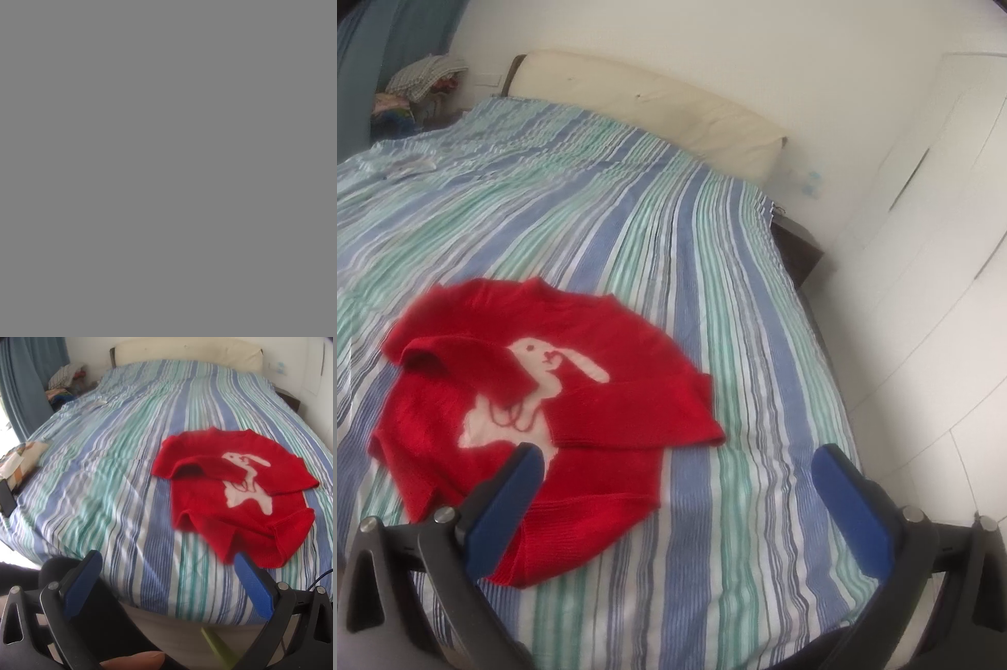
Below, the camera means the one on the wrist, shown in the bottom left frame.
- Estimate the real-world distance between pixel x=55, y=441 and pixel x=259, y=619.
- The vector from pixel x=55, y=441 to pixel x=259, y=619 has a length of 0.917 m.
- Estimate the real-world distance between the small red sweater near x=233, y=491 and the bed near x=108, y=470.
- The vector from the small red sweater near x=233, y=491 to the bed near x=108, y=470 has a length of 0.311 m.
- Estimate the real-world distance between pixel x=69, y=496 and pixel x=123, y=406.
- The vector from pixel x=69, y=496 to pixel x=123, y=406 has a length of 0.590 m.
- Estimate the real-world distance between pixel x=220, y=598 and pixel x=76, y=548.
- The vector from pixel x=220, y=598 to pixel x=76, y=548 has a length of 0.264 m.
